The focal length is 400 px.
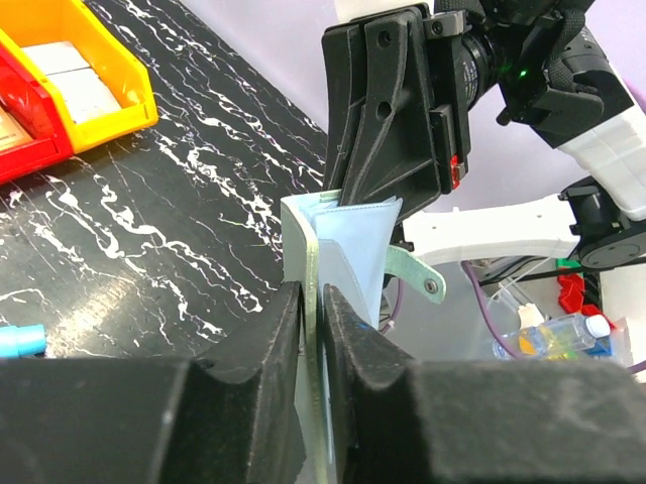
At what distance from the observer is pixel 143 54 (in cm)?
59.5

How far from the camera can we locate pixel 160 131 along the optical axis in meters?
0.55

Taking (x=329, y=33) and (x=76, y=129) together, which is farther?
(x=76, y=129)

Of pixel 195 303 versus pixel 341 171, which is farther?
pixel 195 303

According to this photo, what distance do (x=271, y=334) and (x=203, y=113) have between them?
0.58 metres

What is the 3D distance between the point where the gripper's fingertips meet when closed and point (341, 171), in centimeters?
8.4

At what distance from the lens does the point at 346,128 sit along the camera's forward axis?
210mm

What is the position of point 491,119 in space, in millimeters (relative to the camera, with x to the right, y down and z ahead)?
(287, -206, 643)

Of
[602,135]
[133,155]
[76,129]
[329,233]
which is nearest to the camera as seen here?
[329,233]

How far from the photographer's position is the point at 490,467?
0.03 metres

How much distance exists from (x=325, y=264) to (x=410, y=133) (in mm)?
87

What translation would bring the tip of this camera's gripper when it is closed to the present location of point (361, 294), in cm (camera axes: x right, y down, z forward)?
(2.6, 0.8, 5.6)

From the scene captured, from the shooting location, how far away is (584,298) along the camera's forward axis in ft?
8.71

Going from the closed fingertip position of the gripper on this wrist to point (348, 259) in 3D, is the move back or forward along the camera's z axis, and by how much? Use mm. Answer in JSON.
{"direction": "forward", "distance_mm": 57}

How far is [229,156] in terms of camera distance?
0.59m

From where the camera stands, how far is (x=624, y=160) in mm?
336

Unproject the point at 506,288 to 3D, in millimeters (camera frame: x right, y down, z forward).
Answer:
(402, 92, 830)

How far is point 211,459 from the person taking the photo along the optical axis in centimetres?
4.4

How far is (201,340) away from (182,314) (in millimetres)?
37

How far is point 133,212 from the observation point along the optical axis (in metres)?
0.47

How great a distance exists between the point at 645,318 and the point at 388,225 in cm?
306.9

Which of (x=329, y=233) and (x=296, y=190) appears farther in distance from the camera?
(x=296, y=190)

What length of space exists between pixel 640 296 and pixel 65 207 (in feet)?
10.69

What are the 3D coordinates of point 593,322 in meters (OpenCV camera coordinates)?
(0.426, 0.118, 0.600)

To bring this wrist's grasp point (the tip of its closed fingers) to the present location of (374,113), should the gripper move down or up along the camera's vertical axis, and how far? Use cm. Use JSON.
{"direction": "up", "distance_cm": 8.4}

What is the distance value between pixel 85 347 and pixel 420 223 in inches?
15.33

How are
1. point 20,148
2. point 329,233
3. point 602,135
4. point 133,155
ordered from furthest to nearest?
point 133,155
point 20,148
point 602,135
point 329,233
